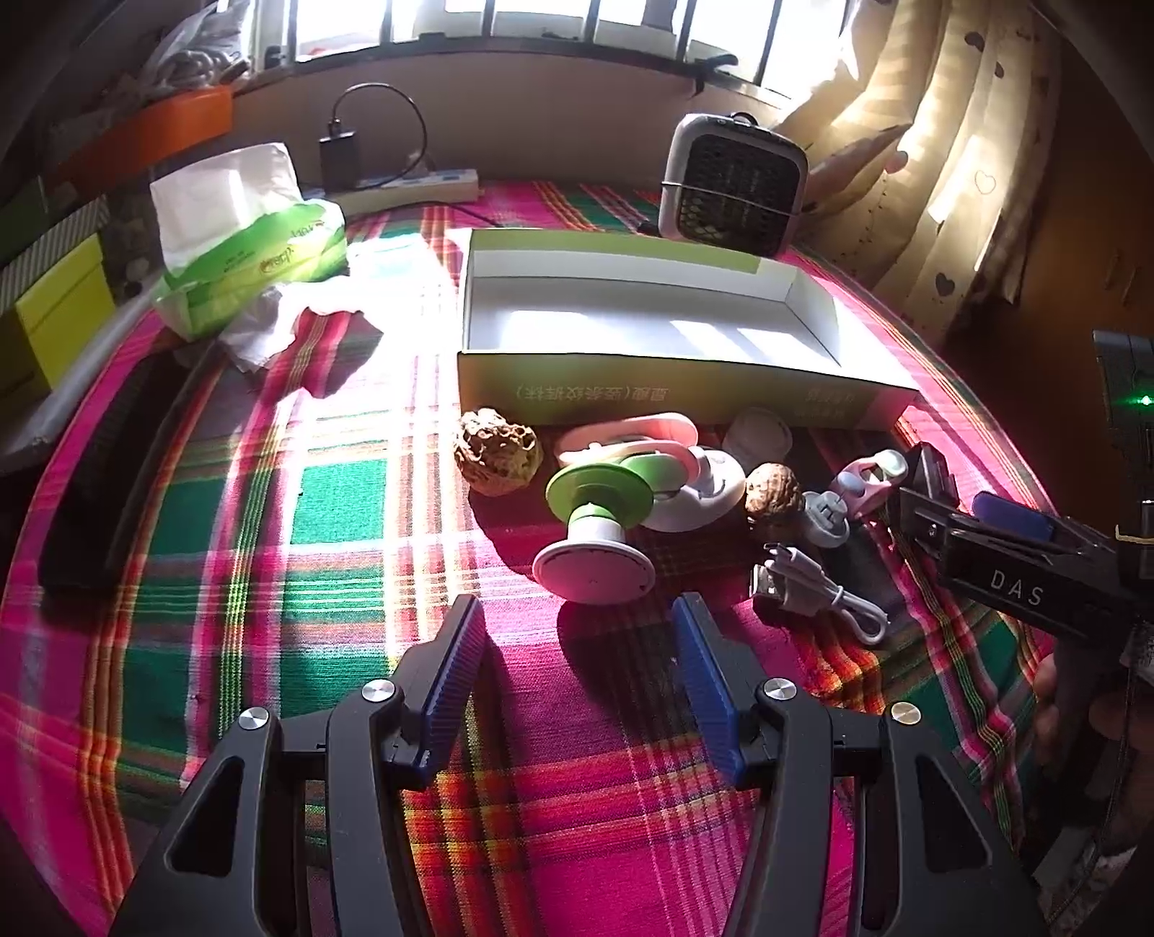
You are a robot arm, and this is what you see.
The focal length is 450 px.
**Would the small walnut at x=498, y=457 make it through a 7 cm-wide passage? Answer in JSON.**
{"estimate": true}

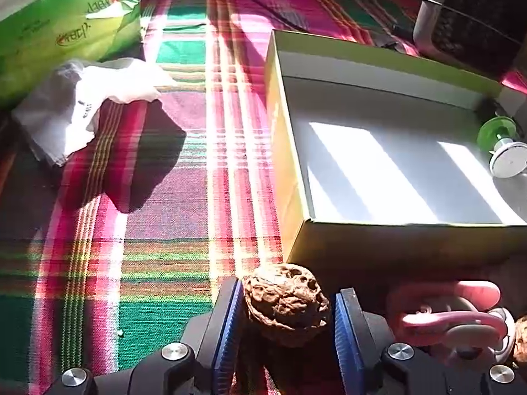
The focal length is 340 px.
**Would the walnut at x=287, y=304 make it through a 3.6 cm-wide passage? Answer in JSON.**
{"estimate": true}

